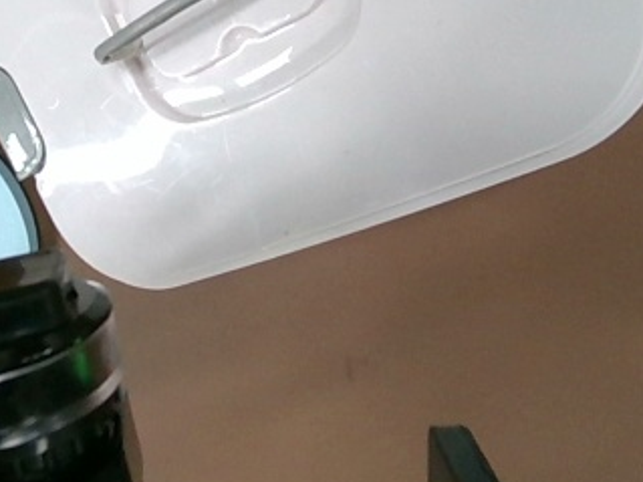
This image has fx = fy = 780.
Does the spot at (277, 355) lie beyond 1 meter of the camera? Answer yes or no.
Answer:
no
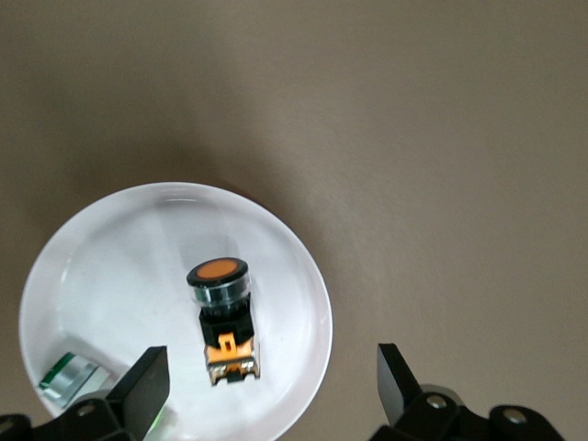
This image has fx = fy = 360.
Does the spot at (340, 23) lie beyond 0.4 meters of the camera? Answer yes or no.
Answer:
no
